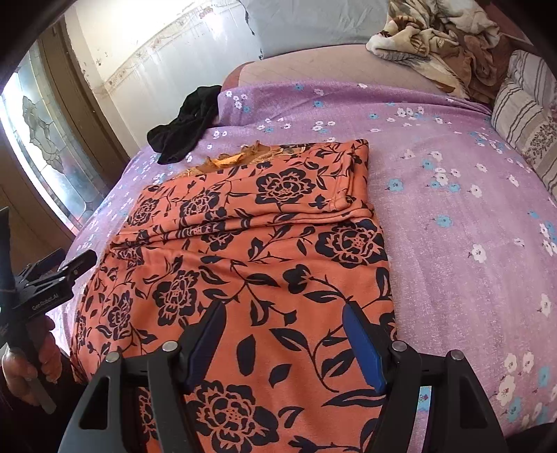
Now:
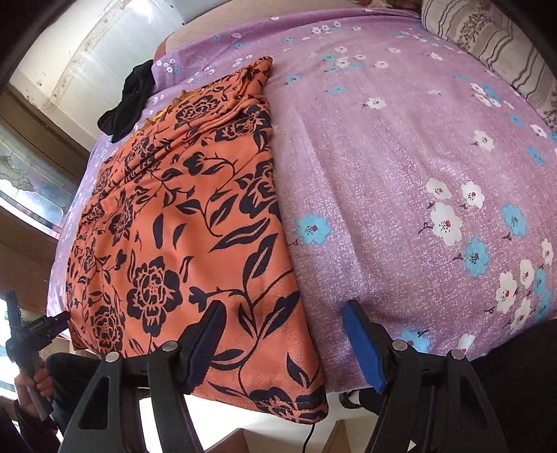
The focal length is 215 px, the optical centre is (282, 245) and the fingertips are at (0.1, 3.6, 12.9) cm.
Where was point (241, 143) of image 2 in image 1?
[359, 276]
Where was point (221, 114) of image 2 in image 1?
[324, 211]
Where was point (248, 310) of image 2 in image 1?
out of view
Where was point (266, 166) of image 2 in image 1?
[392, 324]
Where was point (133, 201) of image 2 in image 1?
[197, 286]
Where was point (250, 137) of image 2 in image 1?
[371, 272]
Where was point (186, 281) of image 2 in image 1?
[290, 427]
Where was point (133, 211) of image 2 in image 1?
[196, 300]
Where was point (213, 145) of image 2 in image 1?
[320, 260]
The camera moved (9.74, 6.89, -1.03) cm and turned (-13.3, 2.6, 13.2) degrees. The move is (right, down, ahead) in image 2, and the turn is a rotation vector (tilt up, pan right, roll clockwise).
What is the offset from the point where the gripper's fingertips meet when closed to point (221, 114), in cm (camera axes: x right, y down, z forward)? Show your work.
Match in image 1: (324, 211)
Lens distortion: too large to triangulate
Estimated depth ≈ 22.7 cm
Right of the camera ≈ -7.7 cm
Down from the camera ≈ -16.7 cm
Offset = (right, down, depth) - fingertips = (-7.7, -16.7, 22.7) - (0.1, 3.6, 12.9) = (-7.8, -20.3, 9.8) cm
If I closed now, would that point be between the fingertips? no
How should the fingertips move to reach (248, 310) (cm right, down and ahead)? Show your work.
Match in image 1: out of view, so can't triangulate
Estimated depth ≈ 12.5 cm
Right of the camera ≈ -2.1 cm
Down from the camera ≈ 4.0 cm
Offset = (right, down, depth) - fingertips = (-2.1, 4.0, 12.5) - (0.1, 3.6, 12.9) = (-2.2, 0.4, -0.4) cm
If I closed now, would that point be between the fingertips? maybe
